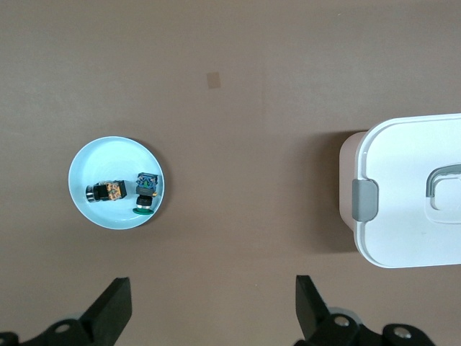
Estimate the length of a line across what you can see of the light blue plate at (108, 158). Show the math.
Actual span ~ 18.4 cm
Opposite edges: (116, 137), (116, 228)
Span in the image = 228 - 137 = 91 px
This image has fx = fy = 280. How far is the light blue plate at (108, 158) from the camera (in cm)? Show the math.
Depth = focal length * actual span / span in the image = 280 * 18.4 / 91 = 56.6 cm
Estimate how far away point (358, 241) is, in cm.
44.3
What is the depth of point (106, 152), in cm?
55.0
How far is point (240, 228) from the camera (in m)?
0.584
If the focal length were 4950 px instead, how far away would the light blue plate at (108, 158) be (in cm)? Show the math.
Depth = focal length * actual span / span in the image = 4950 * 18.4 / 91 = 1000.9 cm
